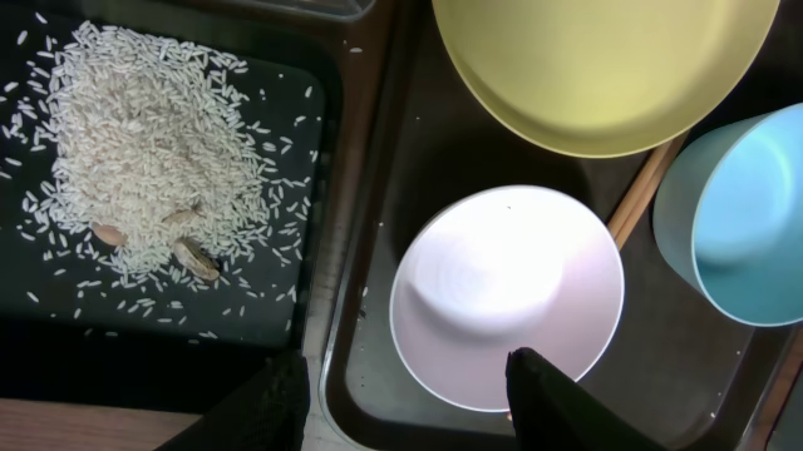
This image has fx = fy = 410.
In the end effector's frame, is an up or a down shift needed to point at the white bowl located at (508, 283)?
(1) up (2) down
2

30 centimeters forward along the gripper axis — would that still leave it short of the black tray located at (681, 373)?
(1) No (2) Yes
1

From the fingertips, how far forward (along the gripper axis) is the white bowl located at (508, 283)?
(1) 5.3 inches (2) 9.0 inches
1

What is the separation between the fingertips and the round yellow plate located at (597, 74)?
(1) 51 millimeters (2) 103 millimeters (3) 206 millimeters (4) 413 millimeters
3

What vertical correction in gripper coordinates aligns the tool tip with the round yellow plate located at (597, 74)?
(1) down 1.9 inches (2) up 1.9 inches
2

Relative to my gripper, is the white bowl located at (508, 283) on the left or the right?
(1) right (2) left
1

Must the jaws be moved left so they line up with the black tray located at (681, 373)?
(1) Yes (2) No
2

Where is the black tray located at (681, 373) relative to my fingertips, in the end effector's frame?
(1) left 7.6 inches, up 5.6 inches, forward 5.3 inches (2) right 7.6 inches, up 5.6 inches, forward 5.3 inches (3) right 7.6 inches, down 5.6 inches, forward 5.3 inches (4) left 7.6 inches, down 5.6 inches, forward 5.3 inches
3

